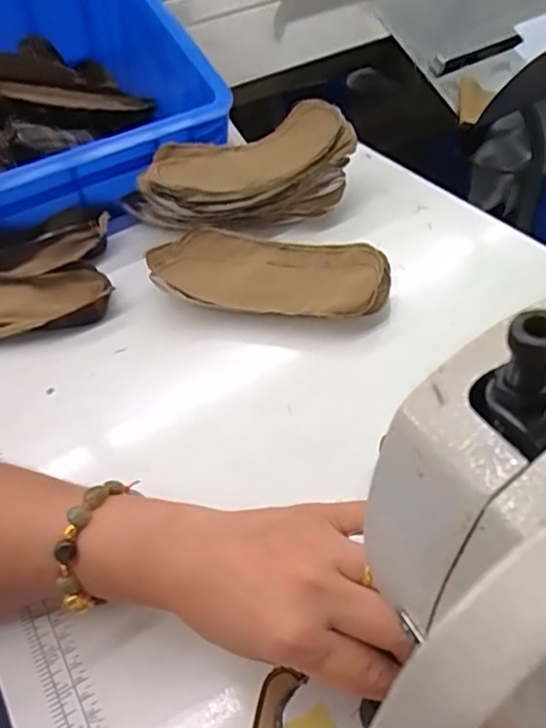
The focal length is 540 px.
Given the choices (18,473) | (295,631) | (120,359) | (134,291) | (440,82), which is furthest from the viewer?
(440,82)

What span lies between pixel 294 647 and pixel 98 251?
472 mm

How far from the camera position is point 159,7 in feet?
2.16

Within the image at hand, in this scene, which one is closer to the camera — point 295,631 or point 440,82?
point 295,631

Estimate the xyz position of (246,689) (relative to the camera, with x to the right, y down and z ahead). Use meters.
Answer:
(-0.014, 0.175, 0.266)

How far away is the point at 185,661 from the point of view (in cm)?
28.3

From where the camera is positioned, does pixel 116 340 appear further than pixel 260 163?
No

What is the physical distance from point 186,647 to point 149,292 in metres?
0.33

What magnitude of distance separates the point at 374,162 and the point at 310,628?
57.6cm

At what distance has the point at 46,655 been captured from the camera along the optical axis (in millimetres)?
296

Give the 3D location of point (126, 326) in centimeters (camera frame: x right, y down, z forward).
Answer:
(-12.7, -2.7, 50.6)

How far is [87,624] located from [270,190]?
418 millimetres

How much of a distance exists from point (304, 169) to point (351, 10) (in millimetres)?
577

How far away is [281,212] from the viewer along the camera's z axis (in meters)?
0.58

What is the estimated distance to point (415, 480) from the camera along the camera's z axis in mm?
110

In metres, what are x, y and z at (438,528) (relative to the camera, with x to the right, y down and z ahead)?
(0.035, 0.034, 0.106)

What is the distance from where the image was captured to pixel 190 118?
613 millimetres

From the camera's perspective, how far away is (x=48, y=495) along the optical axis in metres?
0.30

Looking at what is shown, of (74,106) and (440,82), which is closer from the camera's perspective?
(74,106)

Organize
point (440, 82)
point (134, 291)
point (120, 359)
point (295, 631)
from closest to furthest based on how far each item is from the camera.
point (295, 631), point (120, 359), point (134, 291), point (440, 82)

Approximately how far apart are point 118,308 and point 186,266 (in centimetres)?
7.5

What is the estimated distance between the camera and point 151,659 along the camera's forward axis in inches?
11.25

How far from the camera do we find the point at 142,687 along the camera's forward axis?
0.28 m
